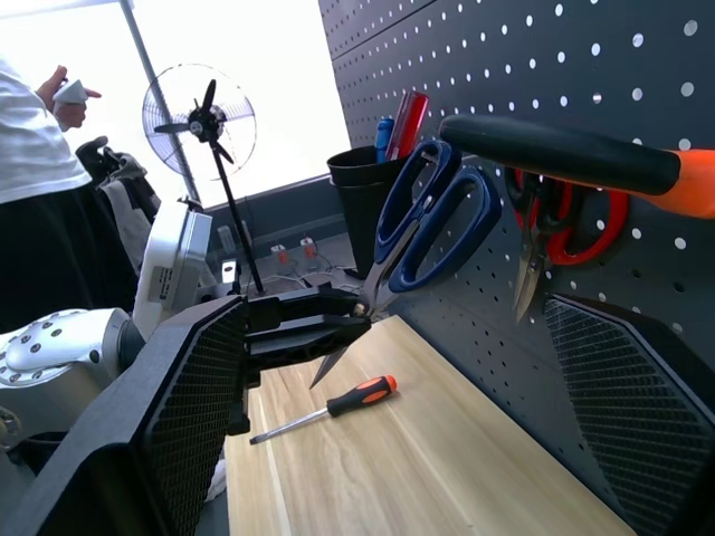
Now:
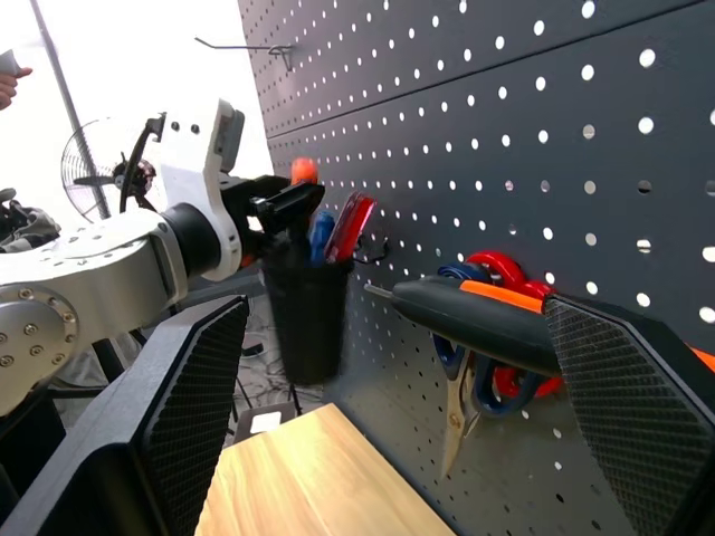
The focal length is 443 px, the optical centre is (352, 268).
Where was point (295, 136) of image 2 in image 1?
[358, 52]
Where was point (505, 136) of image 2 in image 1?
[558, 6]
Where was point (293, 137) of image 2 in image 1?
[356, 54]
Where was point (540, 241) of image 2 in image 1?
[589, 108]
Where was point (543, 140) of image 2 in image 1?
[594, 1]
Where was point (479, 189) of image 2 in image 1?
[533, 67]
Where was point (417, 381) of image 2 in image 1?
[474, 274]
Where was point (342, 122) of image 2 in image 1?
[403, 26]
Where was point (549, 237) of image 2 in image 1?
[598, 101]
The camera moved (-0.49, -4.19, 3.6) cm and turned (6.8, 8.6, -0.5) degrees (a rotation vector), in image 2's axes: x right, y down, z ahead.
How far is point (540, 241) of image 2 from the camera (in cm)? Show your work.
Match in image 1: (589, 108)
Lens distortion: small
With the camera's turn undone = (589, 108) rotated by (-6.8, -8.6, 0.5) degrees = (504, 175)
Shift in y = 175 - 241 = -66 px
Pixels from centre = 175 - 268 = -93 px
Depth = (focal length * move down - pixels from centre * move ahead) / shift = (443 * (-4.19) - (-93) * 3.6) / (-66) = (-1856.17 - (-334.8)) / (-66) = -1521.37 / (-66) = 23.1 cm
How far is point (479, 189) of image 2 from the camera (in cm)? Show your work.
Match in image 1: (533, 67)
Lens distortion: small
With the camera's turn undone = (533, 67) rotated by (-6.8, -8.6, 0.5) degrees = (455, 136)
Shift in y = 136 - 189 = -53 px
Pixels from centre = 136 - 268 = -132 px
Depth = (focal length * move down - pixels from centre * move ahead) / shift = (443 * (-4.19) - (-132) * 3.6) / (-53) = (-1856.17 - (-475.2)) / (-53) = -1380.97 / (-53) = 26.1 cm
